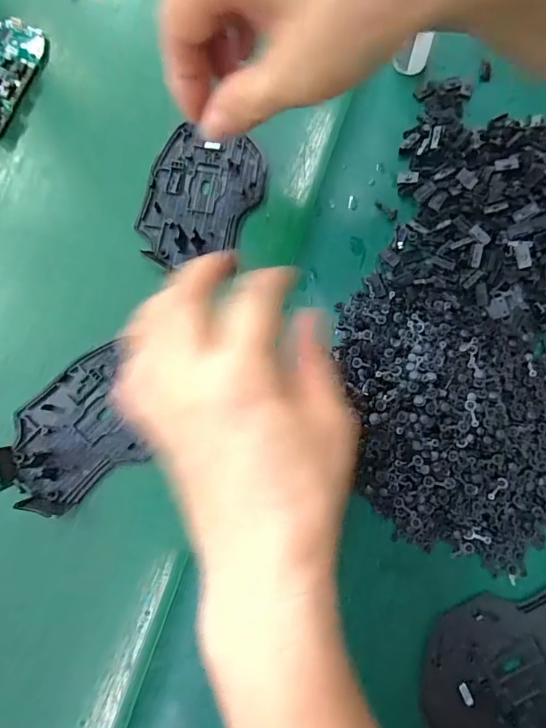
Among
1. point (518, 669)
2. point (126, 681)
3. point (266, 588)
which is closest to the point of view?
point (266, 588)

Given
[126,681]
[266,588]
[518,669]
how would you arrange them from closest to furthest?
[266,588] < [518,669] < [126,681]

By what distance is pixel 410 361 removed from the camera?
23.9cm

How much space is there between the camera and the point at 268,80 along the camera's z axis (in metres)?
0.165

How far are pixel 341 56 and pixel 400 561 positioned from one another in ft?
0.802

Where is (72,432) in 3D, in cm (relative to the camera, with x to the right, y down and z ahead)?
(-11.9, 4.1, 28.0)

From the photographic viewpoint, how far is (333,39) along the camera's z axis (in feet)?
0.477

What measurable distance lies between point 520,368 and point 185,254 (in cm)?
22.1

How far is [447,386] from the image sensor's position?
23.1cm

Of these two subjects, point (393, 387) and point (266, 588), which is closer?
point (266, 588)

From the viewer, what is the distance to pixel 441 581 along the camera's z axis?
0.240 metres

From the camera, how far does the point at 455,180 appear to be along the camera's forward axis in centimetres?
26.7

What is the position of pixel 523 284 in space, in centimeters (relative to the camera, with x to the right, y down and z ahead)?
(15.0, -4.8, 24.6)

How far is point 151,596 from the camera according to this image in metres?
0.259

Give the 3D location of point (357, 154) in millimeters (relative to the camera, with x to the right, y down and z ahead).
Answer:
(58, -141, 288)

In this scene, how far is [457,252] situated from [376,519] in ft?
0.557

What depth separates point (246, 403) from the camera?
15.8cm

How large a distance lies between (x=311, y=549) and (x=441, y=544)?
128mm

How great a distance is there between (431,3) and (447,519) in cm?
23.5

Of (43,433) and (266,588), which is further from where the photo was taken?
(43,433)

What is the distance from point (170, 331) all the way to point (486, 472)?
0.599 feet

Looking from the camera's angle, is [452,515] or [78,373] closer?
[452,515]

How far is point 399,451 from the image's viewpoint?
238mm
